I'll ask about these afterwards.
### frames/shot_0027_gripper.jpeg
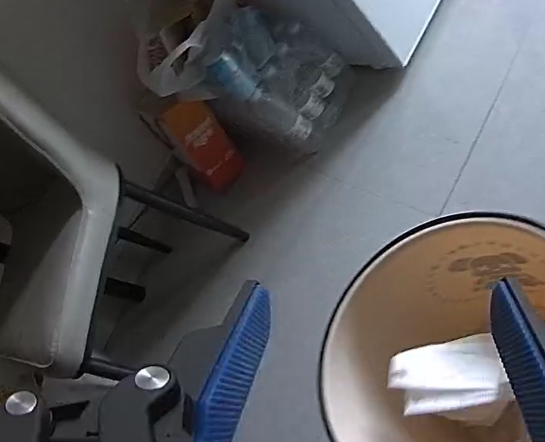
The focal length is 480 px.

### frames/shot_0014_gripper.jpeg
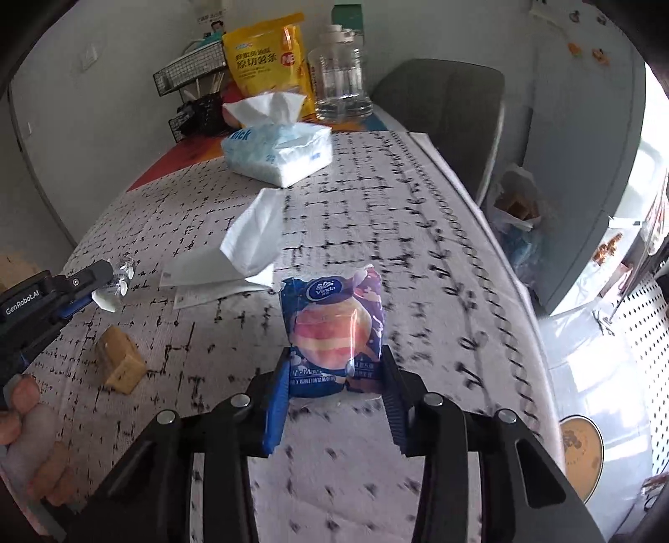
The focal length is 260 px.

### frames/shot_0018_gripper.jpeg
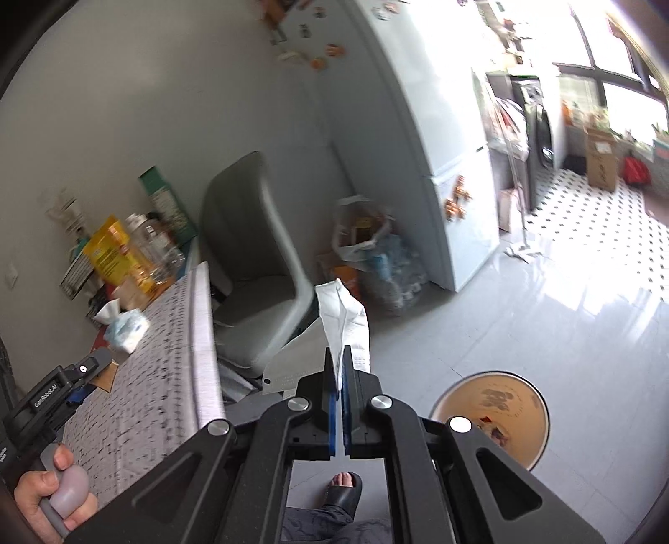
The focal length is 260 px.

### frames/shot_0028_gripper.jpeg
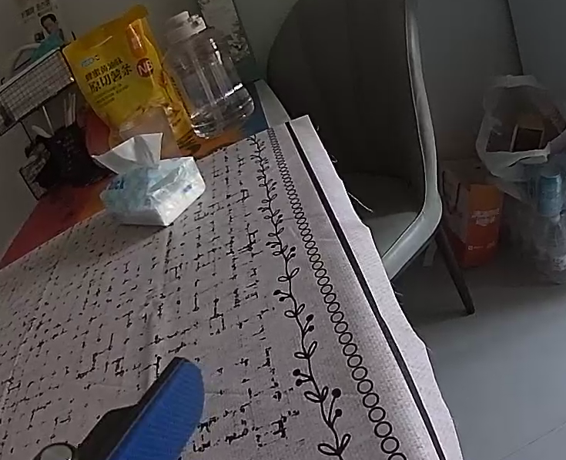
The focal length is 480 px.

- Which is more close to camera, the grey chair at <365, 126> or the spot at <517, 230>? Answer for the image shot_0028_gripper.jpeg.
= grey chair at <365, 126>
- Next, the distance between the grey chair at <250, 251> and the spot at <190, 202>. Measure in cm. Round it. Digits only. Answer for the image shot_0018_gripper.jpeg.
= 37
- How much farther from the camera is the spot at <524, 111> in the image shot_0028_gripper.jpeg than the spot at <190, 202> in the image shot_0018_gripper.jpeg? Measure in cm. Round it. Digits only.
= 25
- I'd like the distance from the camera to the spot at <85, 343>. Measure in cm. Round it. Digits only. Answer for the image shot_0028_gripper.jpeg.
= 47
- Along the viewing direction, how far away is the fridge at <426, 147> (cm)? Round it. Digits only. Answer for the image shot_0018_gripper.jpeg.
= 71
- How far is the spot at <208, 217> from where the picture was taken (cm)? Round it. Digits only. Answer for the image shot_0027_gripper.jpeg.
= 107
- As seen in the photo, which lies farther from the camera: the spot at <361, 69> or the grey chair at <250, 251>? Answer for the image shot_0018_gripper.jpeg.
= grey chair at <250, 251>
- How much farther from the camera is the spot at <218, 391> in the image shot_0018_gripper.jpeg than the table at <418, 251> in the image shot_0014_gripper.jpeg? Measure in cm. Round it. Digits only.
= 8
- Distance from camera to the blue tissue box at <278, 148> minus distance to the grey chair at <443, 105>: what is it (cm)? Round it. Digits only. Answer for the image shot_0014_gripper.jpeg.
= -33
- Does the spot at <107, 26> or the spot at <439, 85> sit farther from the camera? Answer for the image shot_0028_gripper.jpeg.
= spot at <439, 85>
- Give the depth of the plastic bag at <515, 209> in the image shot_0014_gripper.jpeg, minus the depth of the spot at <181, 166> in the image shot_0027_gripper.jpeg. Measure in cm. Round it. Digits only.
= -55
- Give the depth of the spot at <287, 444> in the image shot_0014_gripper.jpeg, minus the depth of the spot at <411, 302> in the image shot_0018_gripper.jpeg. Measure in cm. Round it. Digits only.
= -105
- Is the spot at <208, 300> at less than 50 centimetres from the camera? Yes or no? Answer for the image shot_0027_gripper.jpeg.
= no
